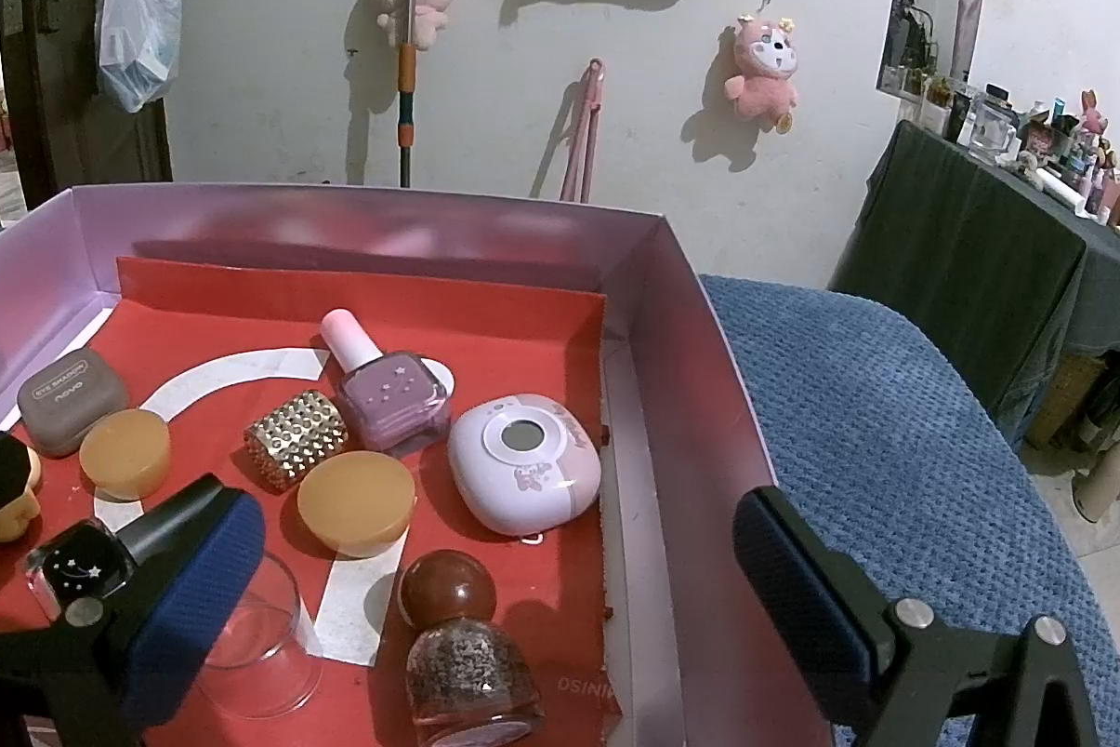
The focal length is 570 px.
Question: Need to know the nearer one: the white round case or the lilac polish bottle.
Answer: white round case

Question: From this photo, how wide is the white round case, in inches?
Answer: 1.8

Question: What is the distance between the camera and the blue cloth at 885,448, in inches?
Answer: 8.7

